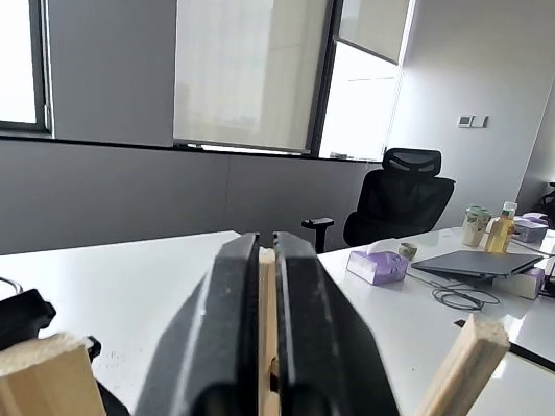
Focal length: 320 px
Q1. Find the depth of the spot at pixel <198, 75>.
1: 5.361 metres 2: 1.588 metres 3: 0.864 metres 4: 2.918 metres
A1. 2: 1.588 metres

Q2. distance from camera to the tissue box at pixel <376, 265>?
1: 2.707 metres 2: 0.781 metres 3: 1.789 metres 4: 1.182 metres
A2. 2: 0.781 metres

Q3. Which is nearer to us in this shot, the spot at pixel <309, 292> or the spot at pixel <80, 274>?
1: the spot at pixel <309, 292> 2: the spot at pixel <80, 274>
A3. 1: the spot at pixel <309, 292>

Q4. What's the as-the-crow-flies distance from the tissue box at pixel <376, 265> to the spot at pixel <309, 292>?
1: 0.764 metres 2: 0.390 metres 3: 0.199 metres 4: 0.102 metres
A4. 1: 0.764 metres

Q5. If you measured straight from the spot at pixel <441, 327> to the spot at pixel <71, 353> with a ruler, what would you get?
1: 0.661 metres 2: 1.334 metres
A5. 1: 0.661 metres

